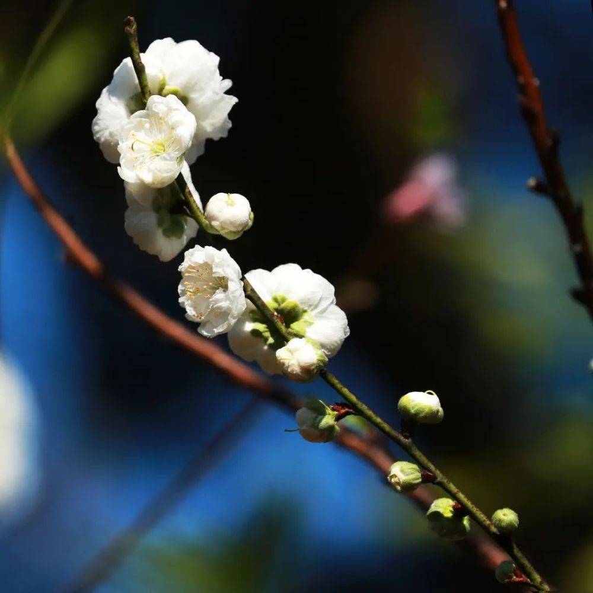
Width of the white blossom at <165, 80> please. Give it in cm.
4 cm.

Can you estimate how long the white flower cluster at <225, 214> is in cm?
10 cm.

How far is the white flower cluster at <225, 214> located from the white blossom at <165, 80> in cm?
5 cm.

